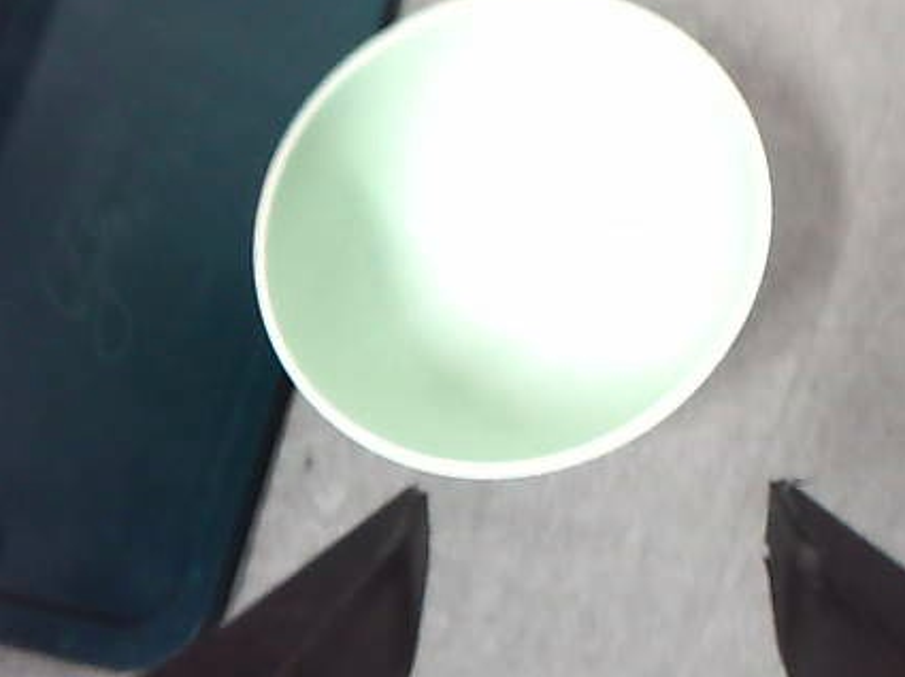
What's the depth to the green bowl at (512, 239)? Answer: 30.9 cm
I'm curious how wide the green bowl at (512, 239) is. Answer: 13.5 cm
